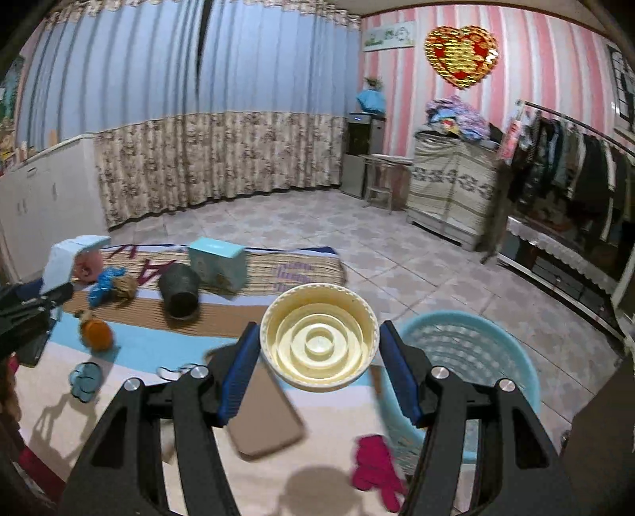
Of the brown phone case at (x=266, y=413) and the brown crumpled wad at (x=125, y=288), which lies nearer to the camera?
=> the brown phone case
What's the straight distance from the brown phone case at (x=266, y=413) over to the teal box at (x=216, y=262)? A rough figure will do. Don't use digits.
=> ten inches
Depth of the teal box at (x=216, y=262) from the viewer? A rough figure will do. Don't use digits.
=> fifteen inches
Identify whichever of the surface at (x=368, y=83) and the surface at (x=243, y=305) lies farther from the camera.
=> the surface at (x=368, y=83)
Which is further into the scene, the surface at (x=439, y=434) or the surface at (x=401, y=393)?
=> the surface at (x=401, y=393)
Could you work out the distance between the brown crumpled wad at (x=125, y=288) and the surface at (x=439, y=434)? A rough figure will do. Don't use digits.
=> eighteen inches
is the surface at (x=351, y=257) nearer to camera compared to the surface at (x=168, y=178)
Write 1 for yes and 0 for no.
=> 1
